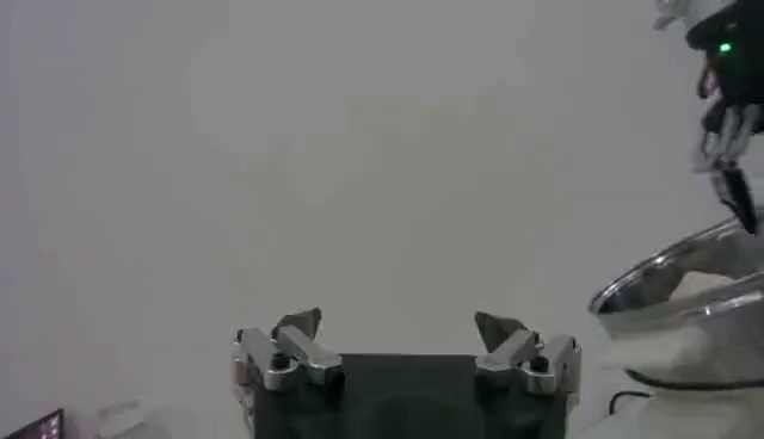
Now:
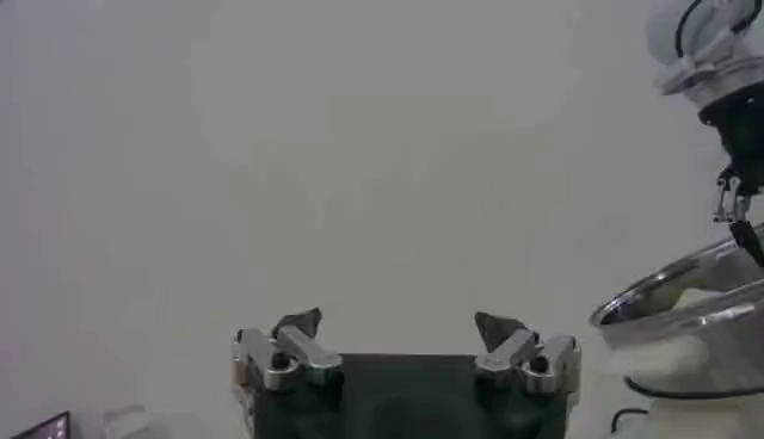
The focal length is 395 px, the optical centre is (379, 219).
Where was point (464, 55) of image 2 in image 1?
[456, 31]
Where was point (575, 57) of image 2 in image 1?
[572, 30]
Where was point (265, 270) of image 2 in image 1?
[256, 261]
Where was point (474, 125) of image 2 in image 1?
[468, 105]
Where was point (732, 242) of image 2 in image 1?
[734, 223]
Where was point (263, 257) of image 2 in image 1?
[253, 248]
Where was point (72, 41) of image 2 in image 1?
[40, 25]
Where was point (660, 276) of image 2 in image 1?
[660, 259]
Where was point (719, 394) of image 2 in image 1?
[723, 385]
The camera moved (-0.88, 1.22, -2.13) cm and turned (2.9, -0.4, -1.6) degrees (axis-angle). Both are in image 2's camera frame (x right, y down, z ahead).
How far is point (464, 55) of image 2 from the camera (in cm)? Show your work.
Match in image 1: (456, 31)
Lens distortion: small
Corrected for the turn = (456, 31) rotated by (-2.9, 0.4, 1.6) degrees = (462, 57)
Parallax in x = 462 - 464 = -2 px, too small to triangulate
Estimated depth ≈ 81.8 cm
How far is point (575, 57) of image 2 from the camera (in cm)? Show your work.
Match in image 1: (572, 30)
Lens distortion: small
Corrected for the turn = (572, 30) rotated by (-2.9, 0.4, 1.6) degrees = (576, 59)
Parallax in y = 59 - 57 = 2 px, too small to triangulate
Estimated depth ≈ 85.4 cm
